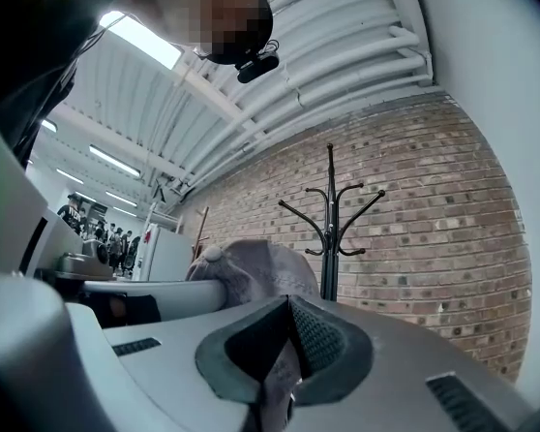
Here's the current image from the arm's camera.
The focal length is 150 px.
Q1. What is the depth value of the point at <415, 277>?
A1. 406 mm

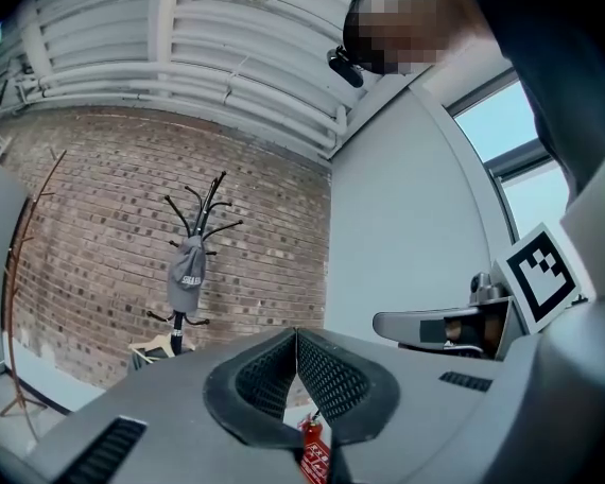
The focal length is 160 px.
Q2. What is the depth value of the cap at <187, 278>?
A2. 461 mm

